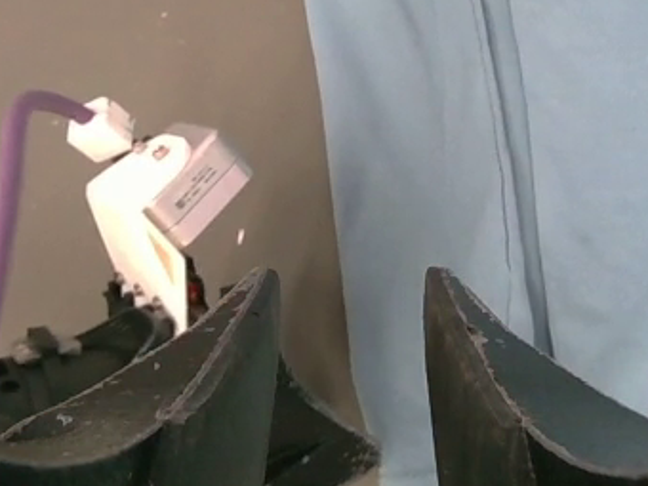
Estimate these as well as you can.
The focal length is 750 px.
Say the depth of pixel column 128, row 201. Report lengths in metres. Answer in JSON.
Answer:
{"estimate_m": 0.272}
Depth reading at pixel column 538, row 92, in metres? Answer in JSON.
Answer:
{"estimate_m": 0.367}
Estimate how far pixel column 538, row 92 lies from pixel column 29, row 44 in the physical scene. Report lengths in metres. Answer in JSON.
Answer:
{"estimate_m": 0.313}
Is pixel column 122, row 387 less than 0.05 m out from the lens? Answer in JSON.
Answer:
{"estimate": false}
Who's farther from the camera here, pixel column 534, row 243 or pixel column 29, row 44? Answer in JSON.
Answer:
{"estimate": "pixel column 29, row 44"}
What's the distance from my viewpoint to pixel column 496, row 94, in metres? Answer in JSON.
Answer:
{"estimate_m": 0.374}
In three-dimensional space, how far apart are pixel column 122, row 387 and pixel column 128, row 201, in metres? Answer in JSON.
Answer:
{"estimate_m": 0.192}
